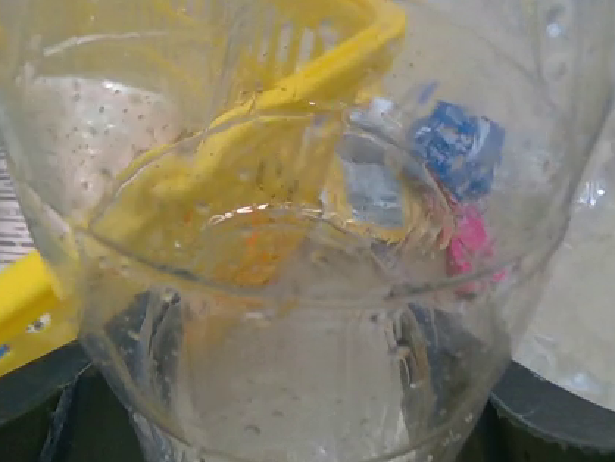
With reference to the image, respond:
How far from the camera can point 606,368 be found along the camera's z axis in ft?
1.396

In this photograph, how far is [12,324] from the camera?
17.2 cm

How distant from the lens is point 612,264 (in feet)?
1.580

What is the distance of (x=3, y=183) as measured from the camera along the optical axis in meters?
0.328

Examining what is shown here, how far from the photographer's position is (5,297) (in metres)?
0.167
